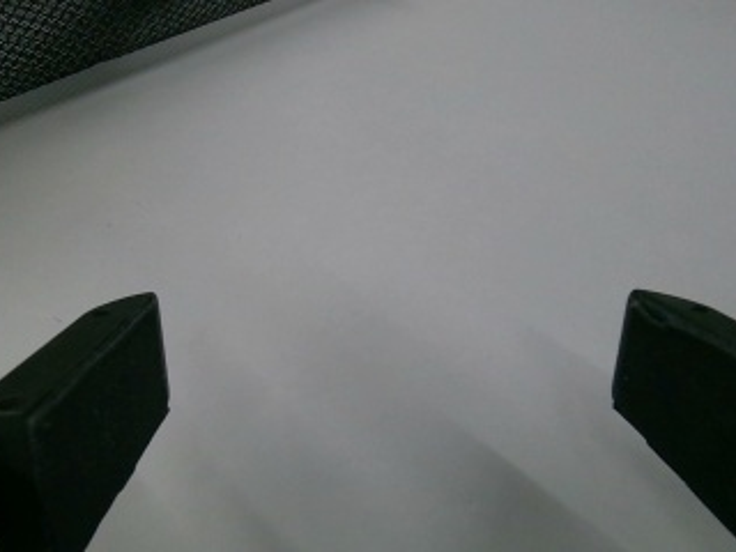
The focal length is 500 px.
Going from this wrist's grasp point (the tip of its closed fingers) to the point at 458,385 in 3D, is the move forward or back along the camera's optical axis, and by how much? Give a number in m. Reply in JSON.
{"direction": "forward", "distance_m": 0.023}

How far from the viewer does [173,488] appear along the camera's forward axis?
0.113 metres

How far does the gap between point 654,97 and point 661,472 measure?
0.595ft

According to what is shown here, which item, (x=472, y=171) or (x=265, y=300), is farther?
(x=472, y=171)

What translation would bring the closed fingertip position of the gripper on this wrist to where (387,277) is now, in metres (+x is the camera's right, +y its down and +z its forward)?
(0.003, -0.006, 0.046)

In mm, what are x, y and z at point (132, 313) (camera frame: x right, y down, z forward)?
(-38, 6, 79)

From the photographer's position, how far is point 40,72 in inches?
8.07

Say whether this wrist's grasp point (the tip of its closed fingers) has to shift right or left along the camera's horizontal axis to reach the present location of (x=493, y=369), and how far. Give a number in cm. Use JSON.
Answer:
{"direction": "right", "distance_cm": 3.1}

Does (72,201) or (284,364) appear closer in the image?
(284,364)

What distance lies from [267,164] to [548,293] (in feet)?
0.365

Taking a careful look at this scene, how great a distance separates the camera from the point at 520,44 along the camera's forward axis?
26.4 centimetres

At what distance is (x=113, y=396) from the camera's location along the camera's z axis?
0.231 feet

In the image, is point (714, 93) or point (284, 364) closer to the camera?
point (284, 364)

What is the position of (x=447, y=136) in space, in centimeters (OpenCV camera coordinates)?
(3.3, -5.8, 20.8)

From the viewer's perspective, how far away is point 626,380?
0.090 m

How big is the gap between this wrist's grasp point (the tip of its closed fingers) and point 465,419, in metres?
0.041

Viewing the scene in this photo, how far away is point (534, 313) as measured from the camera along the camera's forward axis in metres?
0.153

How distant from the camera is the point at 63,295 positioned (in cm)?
14.6

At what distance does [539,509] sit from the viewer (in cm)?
11.7

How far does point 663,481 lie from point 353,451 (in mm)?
75

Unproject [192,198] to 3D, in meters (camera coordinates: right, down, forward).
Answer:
(-0.063, -0.028, 0.177)

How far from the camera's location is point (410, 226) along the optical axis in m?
0.173

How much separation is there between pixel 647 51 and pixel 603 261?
0.161 metres

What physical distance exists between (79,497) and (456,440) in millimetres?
88

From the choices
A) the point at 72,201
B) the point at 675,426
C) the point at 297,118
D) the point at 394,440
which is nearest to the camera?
the point at 675,426

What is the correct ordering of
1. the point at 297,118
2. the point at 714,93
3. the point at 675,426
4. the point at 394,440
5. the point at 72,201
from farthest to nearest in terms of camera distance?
the point at 714,93, the point at 297,118, the point at 72,201, the point at 394,440, the point at 675,426

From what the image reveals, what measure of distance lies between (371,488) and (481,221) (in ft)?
0.325
